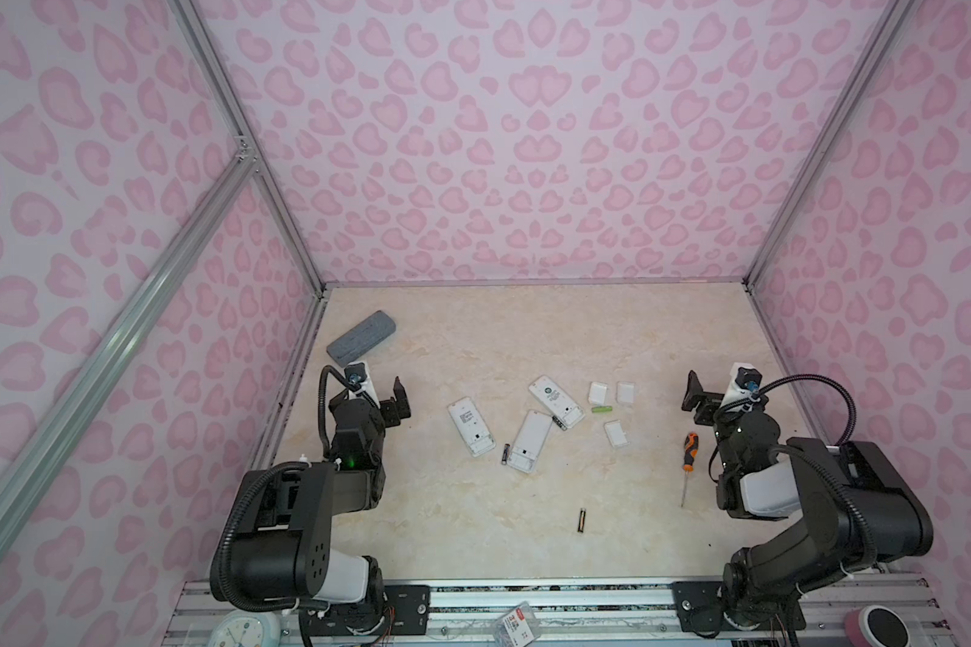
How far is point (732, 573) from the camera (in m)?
0.676
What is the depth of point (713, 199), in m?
1.079
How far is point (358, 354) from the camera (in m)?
1.064
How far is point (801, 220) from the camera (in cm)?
107.6
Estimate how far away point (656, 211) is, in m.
1.110
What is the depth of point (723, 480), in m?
0.734
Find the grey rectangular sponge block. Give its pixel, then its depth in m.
(374, 330), 1.089 m
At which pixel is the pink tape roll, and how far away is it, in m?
(876, 629), 0.688 m
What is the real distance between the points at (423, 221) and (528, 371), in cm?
44.3
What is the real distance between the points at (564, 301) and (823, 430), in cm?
65.2
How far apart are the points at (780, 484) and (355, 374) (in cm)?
65.9
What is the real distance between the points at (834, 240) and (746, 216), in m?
0.204
